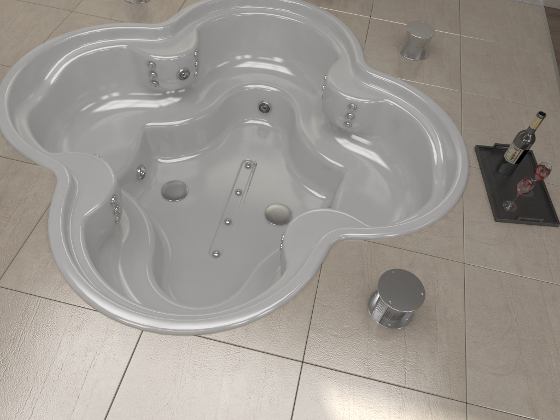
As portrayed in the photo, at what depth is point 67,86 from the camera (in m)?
2.40

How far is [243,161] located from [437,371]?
5.56 feet

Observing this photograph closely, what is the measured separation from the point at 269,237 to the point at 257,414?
122 centimetres

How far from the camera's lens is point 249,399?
1395mm

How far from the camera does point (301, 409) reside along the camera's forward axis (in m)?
1.39

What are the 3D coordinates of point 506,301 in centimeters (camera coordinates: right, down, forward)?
(78, 31, 166)

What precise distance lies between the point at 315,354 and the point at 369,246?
46 centimetres

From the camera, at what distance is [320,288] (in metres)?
1.63

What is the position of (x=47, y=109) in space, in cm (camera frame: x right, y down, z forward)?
(-112, -48, 232)

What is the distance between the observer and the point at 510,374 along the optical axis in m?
1.50

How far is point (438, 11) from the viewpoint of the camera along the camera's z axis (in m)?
2.79

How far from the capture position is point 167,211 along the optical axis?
2557mm

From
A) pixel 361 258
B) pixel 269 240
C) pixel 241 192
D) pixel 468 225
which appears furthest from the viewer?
pixel 241 192

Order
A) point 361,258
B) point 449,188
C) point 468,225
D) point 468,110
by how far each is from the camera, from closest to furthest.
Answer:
1. point 361,258
2. point 468,225
3. point 449,188
4. point 468,110

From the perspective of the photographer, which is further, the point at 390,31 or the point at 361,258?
the point at 390,31

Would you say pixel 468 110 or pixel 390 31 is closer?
pixel 468 110

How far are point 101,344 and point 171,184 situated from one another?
1327mm

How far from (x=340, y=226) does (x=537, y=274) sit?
0.72 m

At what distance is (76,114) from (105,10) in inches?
22.0

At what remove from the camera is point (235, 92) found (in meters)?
2.84

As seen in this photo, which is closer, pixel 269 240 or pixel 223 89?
pixel 269 240

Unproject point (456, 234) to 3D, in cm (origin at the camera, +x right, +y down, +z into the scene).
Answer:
(66, 9, 182)

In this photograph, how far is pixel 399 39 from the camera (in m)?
2.58
